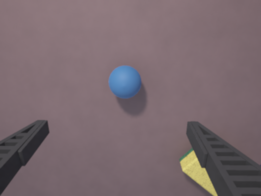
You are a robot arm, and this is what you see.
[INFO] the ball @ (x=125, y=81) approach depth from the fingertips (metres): 0.103
